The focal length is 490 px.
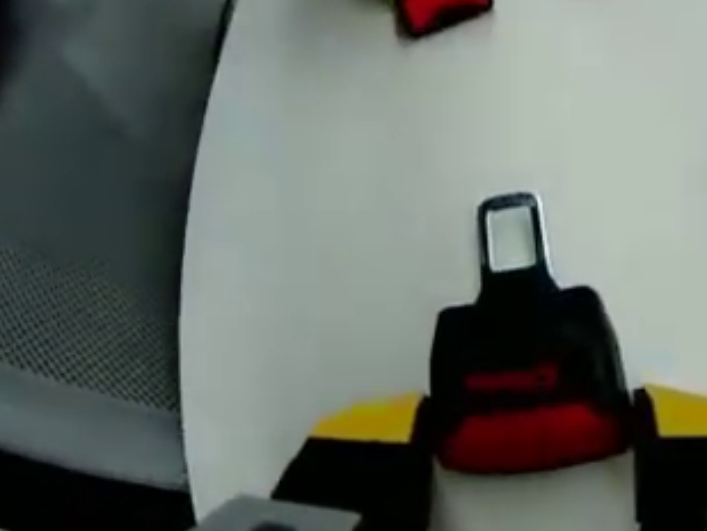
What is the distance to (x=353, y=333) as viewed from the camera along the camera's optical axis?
0.568 feet

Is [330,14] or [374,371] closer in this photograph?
[374,371]

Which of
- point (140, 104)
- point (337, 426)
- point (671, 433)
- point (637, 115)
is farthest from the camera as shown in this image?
point (140, 104)

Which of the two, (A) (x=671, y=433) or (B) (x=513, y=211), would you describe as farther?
(B) (x=513, y=211)

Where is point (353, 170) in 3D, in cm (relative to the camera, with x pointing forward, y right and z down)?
(21.2, 0.0, -4.2)

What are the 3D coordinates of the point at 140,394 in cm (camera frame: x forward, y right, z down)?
(20.1, -10.1, 6.1)

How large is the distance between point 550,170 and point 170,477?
0.690ft

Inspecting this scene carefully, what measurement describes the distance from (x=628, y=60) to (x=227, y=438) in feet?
0.750

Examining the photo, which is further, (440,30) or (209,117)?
(209,117)

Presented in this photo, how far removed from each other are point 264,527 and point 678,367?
0.370 ft

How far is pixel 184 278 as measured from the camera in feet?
0.791

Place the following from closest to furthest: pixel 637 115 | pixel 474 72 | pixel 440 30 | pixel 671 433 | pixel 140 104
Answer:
pixel 671 433 < pixel 637 115 < pixel 474 72 < pixel 440 30 < pixel 140 104

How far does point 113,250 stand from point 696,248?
0.876 ft

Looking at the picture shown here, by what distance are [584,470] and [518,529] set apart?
0.026 metres

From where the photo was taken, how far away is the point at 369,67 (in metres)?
0.246

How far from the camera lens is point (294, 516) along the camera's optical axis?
2.75 inches

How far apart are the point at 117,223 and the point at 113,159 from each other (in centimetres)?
4.4

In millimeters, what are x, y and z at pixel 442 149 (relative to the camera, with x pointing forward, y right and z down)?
(191, 36, -47)

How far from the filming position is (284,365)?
0.601 feet

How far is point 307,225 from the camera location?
0.210 meters

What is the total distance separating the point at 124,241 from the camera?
0.251 metres

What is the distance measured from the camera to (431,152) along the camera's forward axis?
194mm

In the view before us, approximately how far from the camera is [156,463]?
7.55 inches
